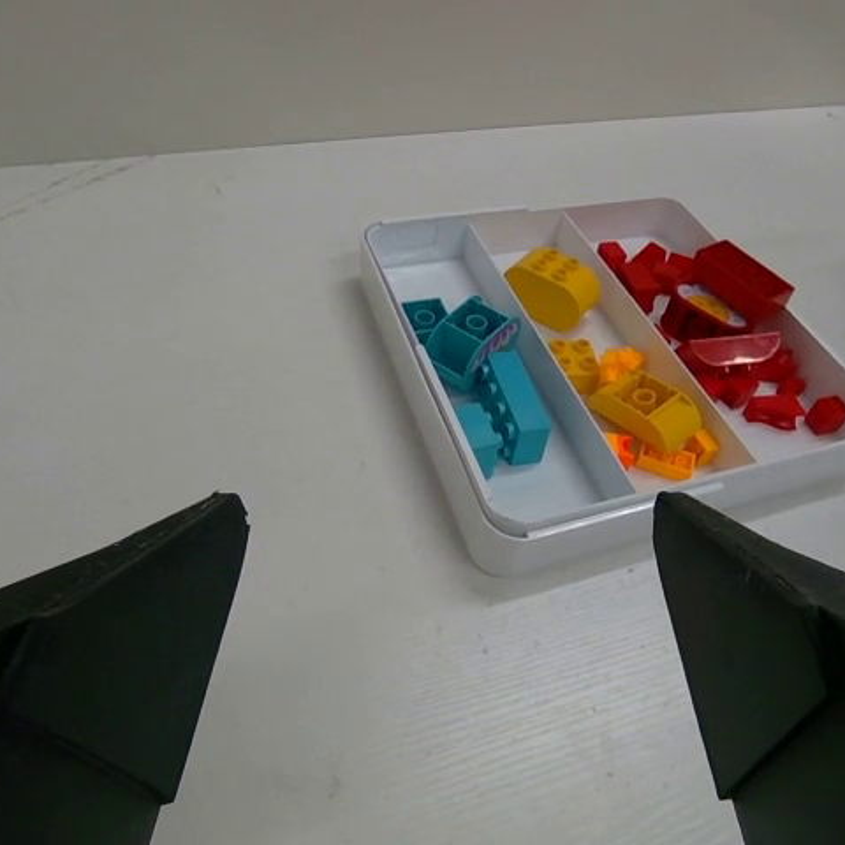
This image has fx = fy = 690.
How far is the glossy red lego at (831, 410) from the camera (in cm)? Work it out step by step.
Actual span: about 2.6 cm
Edges: (812, 430), (842, 400)
Span in pixels = sqrt((842 - 812)^2 + (430 - 400)^2) = 42 px
Depth = focal length * actual span / span in pixels = 690 * 2.6 / 42 = 42.7 cm
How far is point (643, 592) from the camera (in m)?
0.366
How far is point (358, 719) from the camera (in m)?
0.309
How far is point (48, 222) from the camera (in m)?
0.509
